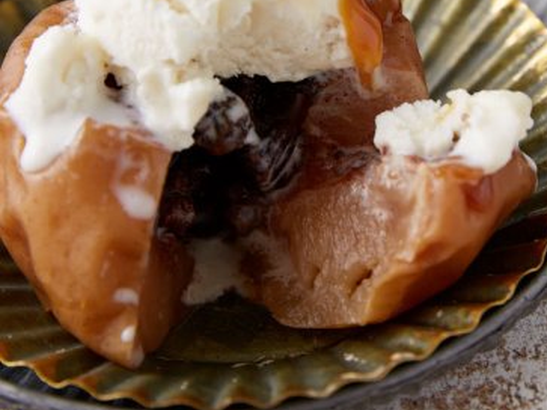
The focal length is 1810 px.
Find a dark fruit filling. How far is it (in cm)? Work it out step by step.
Pixel: (235, 159)
Edges: (178, 237), (306, 79)
Size in the image = sqrt((306 - 178)^2 + (237 - 79)^2) = 203 px
Physical size ≈ 3.5 cm
Distance = focal length * physical size / size in the image = 1810 * 3.5 / 203 = 31.2 cm
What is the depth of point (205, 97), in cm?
29.4
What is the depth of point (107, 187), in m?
0.286
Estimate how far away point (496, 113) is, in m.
0.298
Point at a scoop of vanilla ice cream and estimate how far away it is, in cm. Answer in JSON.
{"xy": [213, 3], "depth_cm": 29.6}
